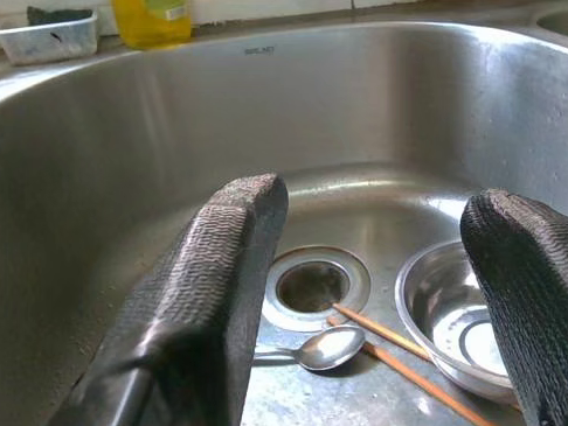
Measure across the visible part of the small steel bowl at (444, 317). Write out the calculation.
True size ≈ 11.0 cm
Opposite edges: (423, 251), (469, 390)
Apparent size = sqrt((469 - 423)^2 + (390 - 251)^2) = 146 px
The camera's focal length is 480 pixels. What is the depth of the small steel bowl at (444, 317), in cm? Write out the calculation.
Distance from the camera = focal length * true size / apparent size = 480 * 11.0 / 146 = 36.2 cm
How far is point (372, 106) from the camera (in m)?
0.52
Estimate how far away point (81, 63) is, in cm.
40.7
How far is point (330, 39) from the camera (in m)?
0.49
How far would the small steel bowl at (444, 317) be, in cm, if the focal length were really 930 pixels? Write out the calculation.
Distance from the camera = focal length * true size / apparent size = 930 * 11.0 / 146 = 70.1 cm
